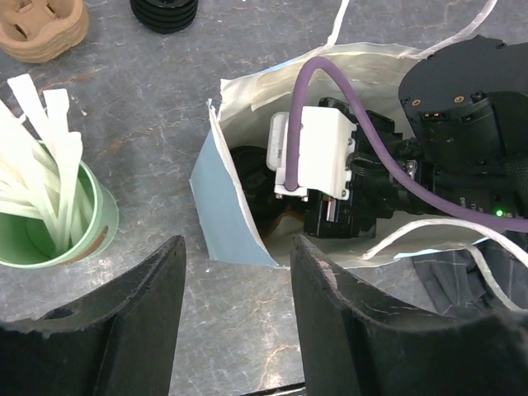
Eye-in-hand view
Report the distance the paper cup seen at 11,238 lies ahead of the fingertips along the gripper's heading. (Unit: centimeters) Reply in plain English.
10.8 cm.
How far left or right of the fingertips is the paper cup seen at 11,238? (Unit: centimeters) Reply in plain English.
Maybe 22.0 cm to the left.
